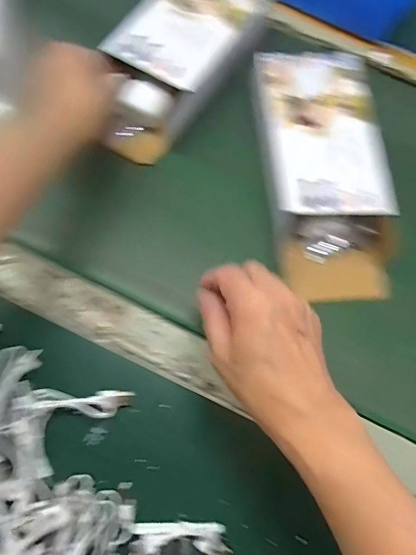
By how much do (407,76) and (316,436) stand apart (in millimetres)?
472

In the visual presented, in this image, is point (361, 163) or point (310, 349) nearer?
point (310, 349)

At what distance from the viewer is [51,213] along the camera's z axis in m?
0.43

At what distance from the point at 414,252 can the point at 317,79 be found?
0.34 meters

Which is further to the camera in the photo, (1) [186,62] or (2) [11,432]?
(1) [186,62]

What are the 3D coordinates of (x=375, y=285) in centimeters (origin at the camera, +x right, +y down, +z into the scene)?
(16.0, 0.7, 39.3)

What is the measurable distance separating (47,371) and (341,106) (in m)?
0.37

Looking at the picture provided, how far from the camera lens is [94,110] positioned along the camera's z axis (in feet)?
1.18

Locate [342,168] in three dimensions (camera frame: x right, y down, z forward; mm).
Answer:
(127, -103, 389)

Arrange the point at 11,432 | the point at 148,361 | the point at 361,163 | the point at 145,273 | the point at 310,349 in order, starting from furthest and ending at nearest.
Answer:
the point at 145,273
the point at 361,163
the point at 148,361
the point at 11,432
the point at 310,349

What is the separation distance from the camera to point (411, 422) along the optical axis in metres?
0.58

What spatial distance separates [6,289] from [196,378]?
18.6 centimetres

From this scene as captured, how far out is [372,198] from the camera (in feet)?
1.24

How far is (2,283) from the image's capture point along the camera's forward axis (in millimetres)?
361

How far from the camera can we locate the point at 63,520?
0.919 feet

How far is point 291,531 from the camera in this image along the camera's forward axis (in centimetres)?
31.5

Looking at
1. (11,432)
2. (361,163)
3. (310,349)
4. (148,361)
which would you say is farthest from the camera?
(361,163)

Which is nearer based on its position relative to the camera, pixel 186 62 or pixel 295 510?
pixel 295 510

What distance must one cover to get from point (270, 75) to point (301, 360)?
308mm

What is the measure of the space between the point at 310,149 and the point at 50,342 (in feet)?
0.97

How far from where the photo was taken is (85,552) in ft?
0.93

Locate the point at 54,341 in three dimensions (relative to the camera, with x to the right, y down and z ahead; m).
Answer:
(-0.133, 0.055, 0.353)

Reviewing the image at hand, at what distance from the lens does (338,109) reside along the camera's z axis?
1.343 feet
